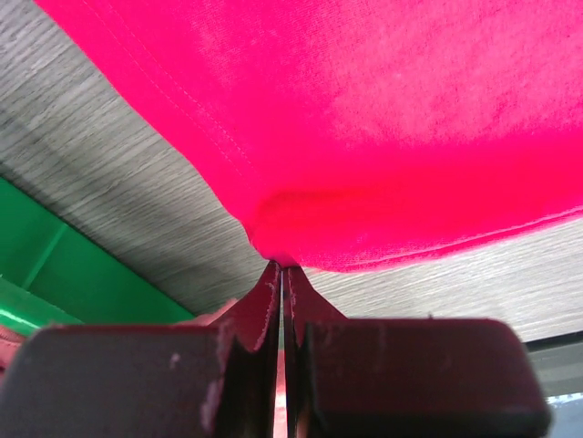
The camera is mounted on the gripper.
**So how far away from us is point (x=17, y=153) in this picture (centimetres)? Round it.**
16 cm.

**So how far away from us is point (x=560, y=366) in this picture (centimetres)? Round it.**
30 cm.

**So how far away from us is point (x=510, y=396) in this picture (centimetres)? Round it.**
3 cm.

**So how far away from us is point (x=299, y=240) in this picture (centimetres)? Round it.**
16 cm.

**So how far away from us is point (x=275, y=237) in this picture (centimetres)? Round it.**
16 cm.

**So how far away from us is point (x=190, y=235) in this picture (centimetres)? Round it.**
20 cm.

